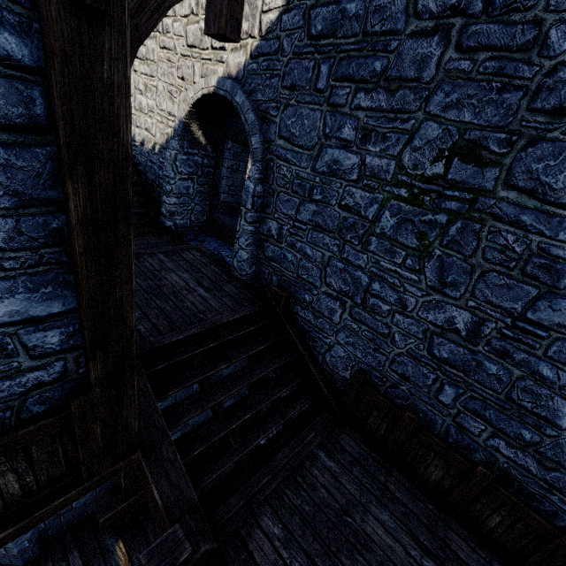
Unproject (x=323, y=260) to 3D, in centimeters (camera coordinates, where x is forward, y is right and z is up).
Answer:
(494, 70, 39)

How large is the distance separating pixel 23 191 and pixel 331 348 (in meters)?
4.66

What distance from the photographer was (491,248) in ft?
10.8

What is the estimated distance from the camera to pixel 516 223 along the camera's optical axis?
3.10 m

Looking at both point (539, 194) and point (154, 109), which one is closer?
point (539, 194)

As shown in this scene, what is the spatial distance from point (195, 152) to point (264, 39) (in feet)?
11.3

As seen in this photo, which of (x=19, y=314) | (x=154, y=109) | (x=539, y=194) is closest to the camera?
(x=19, y=314)

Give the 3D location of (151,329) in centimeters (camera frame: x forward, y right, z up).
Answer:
(446, -207, -73)

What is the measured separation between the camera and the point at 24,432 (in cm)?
205

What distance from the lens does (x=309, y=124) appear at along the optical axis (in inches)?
181

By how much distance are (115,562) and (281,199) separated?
281 inches

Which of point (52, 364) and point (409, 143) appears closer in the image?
point (52, 364)

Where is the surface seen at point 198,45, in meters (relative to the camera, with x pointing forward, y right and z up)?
(5.99, -1.79, 5.02)

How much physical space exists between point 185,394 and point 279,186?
4.60 m

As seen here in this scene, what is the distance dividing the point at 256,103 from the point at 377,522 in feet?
22.7

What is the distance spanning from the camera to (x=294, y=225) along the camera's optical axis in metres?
5.21

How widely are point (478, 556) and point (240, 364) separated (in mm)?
5049

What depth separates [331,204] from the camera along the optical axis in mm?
4609

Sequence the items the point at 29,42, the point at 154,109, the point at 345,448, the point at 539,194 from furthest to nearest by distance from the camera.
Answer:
the point at 154,109, the point at 345,448, the point at 539,194, the point at 29,42

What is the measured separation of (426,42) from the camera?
332cm

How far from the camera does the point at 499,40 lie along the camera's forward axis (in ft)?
9.52

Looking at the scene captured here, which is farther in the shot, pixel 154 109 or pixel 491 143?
pixel 154 109

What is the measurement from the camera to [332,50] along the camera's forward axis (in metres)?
4.09
